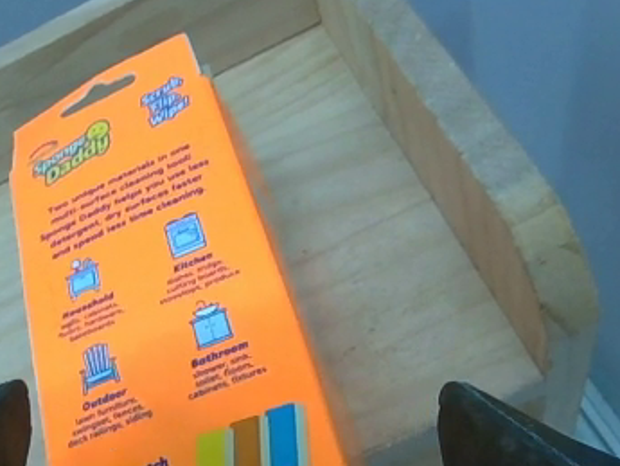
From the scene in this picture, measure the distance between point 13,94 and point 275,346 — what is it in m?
0.19

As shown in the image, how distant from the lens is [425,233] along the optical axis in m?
0.25

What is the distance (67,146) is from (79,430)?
95 millimetres

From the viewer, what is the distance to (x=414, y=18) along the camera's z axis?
23.4cm

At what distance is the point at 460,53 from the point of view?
0.59m

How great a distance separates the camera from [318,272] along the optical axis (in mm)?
251

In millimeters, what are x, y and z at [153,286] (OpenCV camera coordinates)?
(-40, 14, 179)

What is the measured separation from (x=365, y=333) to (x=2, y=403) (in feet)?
0.43

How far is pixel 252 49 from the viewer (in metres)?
0.32

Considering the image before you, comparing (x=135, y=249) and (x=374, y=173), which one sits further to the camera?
(x=374, y=173)

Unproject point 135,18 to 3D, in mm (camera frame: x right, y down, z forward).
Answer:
(-71, -85, 289)

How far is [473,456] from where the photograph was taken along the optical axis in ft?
0.42

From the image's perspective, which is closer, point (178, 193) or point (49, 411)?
point (49, 411)

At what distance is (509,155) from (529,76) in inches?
13.69

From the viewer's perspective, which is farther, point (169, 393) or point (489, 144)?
point (489, 144)

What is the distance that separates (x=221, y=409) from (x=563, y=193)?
17.85 inches

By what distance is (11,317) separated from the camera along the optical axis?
10.73 inches

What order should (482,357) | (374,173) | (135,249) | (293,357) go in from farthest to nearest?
(374,173) > (482,357) > (135,249) > (293,357)

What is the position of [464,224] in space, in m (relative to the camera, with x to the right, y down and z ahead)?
(0.048, -0.002, 0.229)

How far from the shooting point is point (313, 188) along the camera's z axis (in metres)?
0.27

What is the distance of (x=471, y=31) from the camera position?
0.58m

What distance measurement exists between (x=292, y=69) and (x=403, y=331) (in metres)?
0.14

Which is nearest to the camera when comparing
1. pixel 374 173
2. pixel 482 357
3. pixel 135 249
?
pixel 135 249
